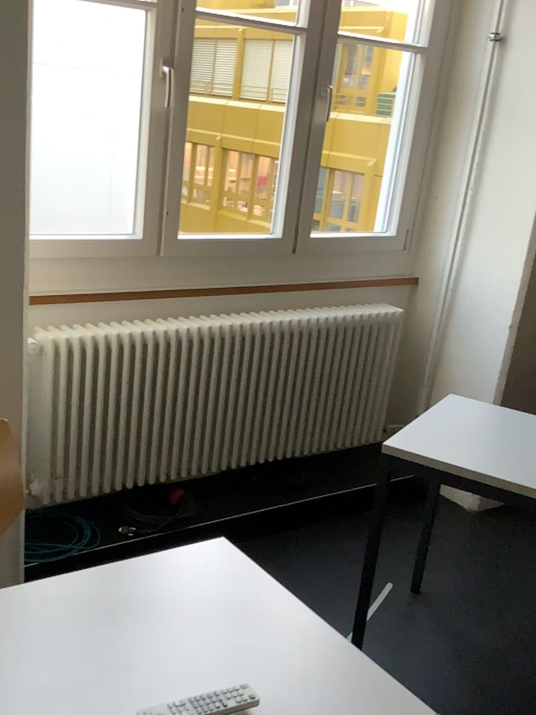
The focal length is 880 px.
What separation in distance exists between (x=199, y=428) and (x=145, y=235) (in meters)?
0.74

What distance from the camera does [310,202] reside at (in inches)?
136

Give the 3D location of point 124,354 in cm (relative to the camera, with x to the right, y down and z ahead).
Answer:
(-49, -1, 296)

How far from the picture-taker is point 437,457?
7.77 feet

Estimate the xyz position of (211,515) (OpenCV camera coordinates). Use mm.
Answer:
(-211, 590, 3239)

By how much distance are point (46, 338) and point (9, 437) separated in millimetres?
694

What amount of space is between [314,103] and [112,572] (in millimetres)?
2202

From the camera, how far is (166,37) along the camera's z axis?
2.87 metres

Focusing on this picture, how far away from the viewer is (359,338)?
3.59 m

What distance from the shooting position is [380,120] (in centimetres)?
409

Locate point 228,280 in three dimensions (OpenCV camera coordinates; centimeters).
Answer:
(-15, -29, 328)

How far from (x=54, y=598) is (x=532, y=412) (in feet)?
9.21

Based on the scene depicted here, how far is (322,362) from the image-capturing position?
139 inches

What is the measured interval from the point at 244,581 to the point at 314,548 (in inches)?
63.7

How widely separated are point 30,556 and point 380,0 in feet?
9.27

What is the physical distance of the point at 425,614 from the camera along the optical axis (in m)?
2.94

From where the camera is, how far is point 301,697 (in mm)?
1305

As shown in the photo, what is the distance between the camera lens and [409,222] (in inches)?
151
